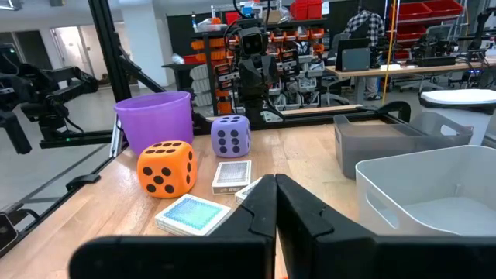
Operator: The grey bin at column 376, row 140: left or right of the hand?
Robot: I'm going with right.
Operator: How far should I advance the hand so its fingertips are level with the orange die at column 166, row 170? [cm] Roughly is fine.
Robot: 27 cm.
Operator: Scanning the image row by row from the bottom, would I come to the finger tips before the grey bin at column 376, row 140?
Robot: Yes.
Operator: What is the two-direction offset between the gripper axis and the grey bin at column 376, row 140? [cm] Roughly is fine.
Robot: Go 20 cm right and 9 cm down.
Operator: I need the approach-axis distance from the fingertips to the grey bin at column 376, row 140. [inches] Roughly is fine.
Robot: The grey bin at column 376, row 140 is 11 in ahead.
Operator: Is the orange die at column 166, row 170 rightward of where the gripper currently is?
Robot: No.
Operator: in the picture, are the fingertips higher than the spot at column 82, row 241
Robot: Yes.
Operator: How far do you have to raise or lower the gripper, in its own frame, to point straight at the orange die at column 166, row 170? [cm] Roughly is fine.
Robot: Go 13 cm down.
